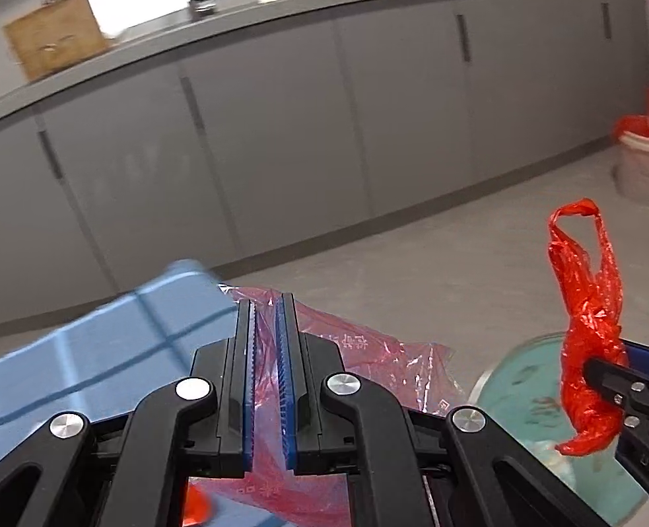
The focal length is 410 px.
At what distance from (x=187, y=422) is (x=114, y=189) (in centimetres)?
111.0

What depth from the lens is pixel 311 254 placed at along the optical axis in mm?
1311

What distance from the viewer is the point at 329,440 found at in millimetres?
75

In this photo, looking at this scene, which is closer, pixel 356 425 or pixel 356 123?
pixel 356 425

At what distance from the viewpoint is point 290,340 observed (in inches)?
3.97

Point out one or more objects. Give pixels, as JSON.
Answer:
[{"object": "pink bag", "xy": [316, 498]}]

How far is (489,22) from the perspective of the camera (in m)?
1.04

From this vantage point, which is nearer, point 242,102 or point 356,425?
point 356,425

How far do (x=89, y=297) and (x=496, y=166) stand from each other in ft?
4.74

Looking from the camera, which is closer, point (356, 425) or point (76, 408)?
point (356, 425)

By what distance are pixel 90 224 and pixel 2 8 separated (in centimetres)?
105.0

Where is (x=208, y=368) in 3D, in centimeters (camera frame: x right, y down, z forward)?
(-2.6, 2.5, 9.0)

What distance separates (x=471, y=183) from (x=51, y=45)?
1.56 meters

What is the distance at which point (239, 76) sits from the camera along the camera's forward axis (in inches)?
37.44

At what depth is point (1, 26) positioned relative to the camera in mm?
1024

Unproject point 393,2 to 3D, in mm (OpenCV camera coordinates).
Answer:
(218, -700, 945)

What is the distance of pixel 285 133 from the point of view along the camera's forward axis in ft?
3.49

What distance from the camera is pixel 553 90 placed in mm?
1231
